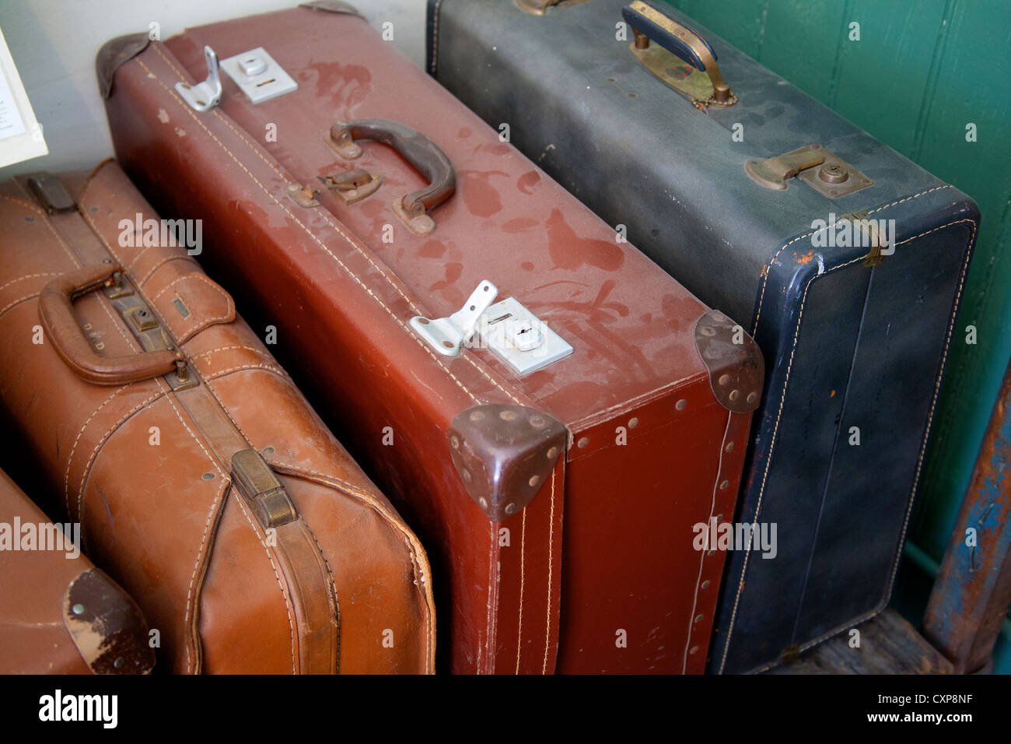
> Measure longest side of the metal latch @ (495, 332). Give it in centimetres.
10.2 cm
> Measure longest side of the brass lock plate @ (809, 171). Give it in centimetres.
8.8 cm
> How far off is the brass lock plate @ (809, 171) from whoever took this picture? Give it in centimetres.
110.8 cm
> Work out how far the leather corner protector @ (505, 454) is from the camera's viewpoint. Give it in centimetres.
95.0 cm
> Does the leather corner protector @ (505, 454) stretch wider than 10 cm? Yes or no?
no
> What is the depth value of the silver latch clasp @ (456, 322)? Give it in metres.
1.047 m
